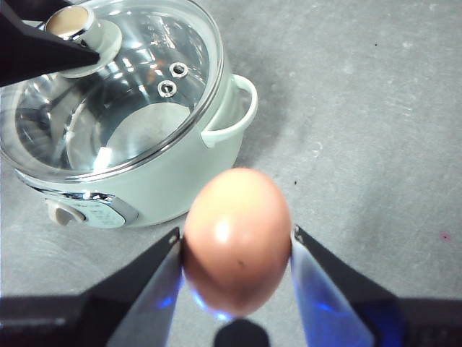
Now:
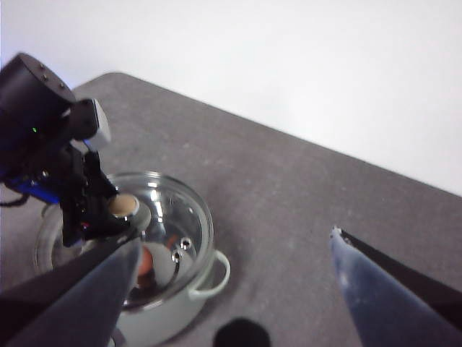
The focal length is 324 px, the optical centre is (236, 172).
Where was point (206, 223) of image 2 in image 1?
[210, 39]
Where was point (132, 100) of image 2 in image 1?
out of view
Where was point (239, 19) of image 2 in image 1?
out of view
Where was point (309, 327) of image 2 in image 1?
[385, 166]
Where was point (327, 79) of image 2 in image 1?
out of view
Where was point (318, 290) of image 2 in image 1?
[394, 118]
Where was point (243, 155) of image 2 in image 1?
out of view
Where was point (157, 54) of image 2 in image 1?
out of view
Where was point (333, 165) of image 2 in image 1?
out of view
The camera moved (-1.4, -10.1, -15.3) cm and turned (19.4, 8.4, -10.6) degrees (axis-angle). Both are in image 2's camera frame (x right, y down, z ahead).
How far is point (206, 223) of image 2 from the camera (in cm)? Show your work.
Match in image 1: (210, 39)
Lens distortion: small
Corrected for the turn = (210, 39) rotated by (-19.4, -8.4, 10.6) degrees = (179, 147)
Shift in y = 147 - 223 = -76 px
Pixels from centre = 147 - 172 = -25 px
Depth = (focal length × move down - pixels from centre × move ahead) / shift = (324 × (-10.1) - (-25) × (-15.3)) / (-76) = (-3272.4 - 382.5) / (-76) = -3654.9 / (-76) = 48.1 cm
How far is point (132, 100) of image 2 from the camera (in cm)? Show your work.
Match in image 1: out of view, so can't triangulate
Estimated depth ≈ 96.4 cm
